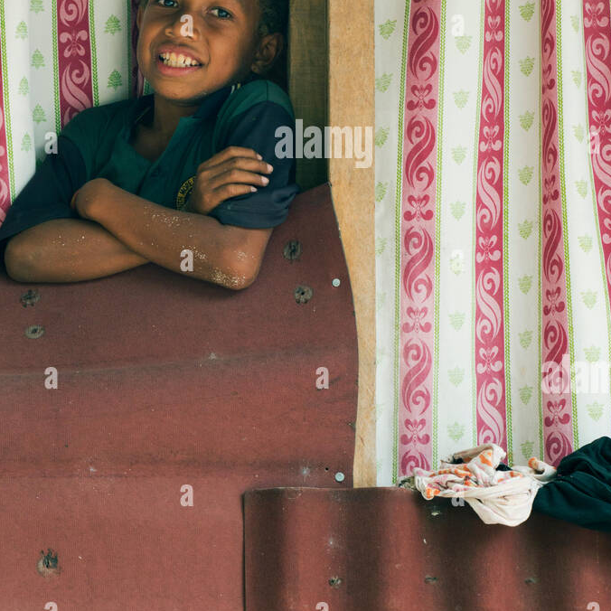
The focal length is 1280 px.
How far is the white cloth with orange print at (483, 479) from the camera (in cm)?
251.2
